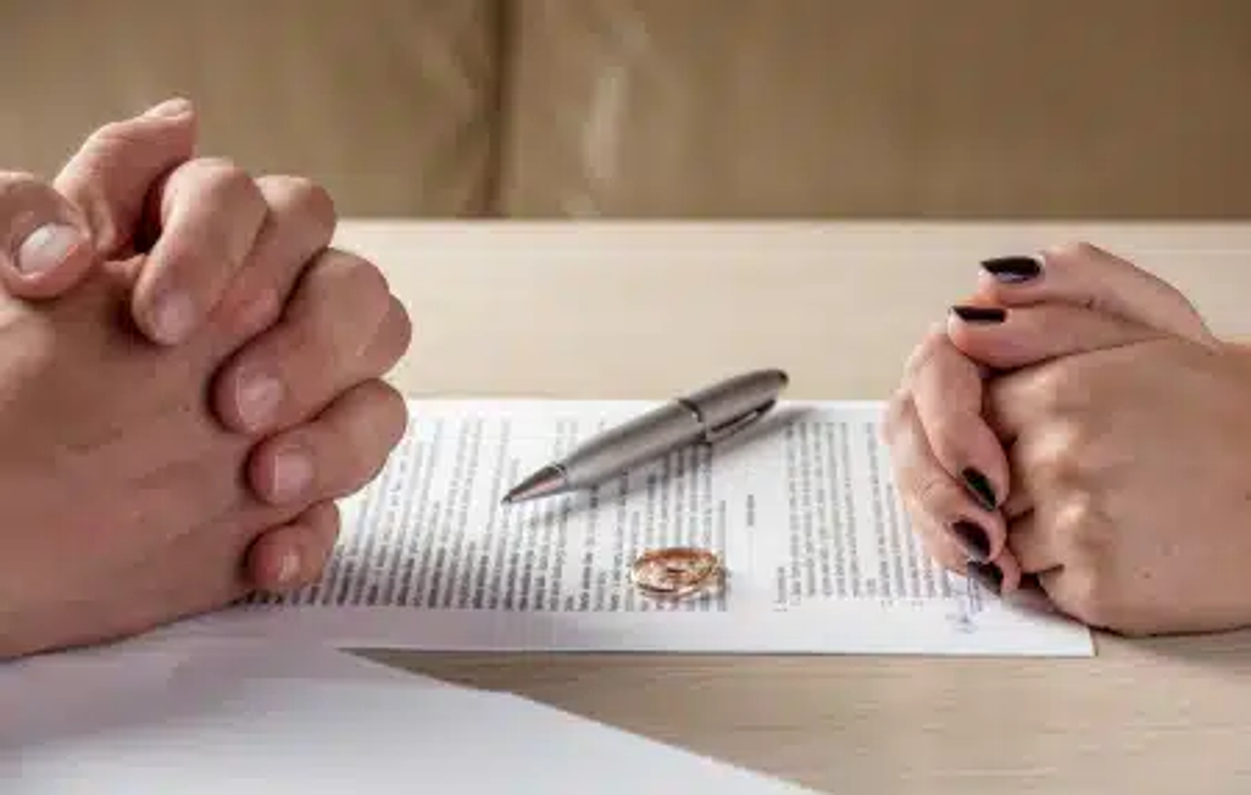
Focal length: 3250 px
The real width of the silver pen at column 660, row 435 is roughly 0.013 m.
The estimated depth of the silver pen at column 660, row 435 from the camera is 0.934 m.
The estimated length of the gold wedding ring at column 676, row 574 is 0.023 m.
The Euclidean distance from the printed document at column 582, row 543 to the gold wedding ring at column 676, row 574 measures 0.037 m.
